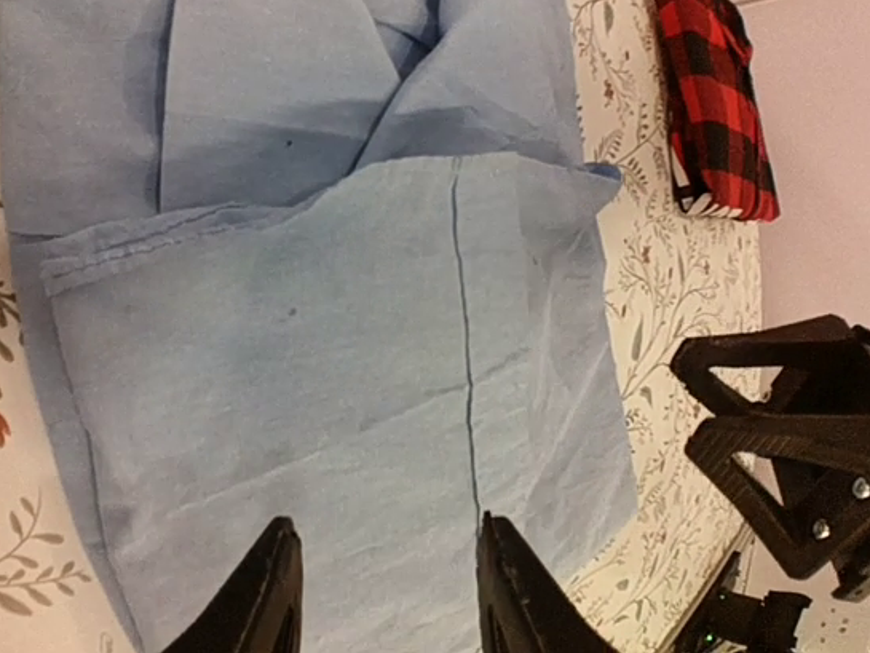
[request] Measured horizontally, which side edge of the photo is a longer distance from the plaid: left or right?
[reply] Left.
[request] To push the plaid off the nearer of the photo's left and right edges, which side of it do I poke, right or left?
[reply] Left.
[request] If a curtain were drawn across the photo starting from the right edge, would the cloth seen at x=257, y=383 be hidden before the centre is?
[reply] No.
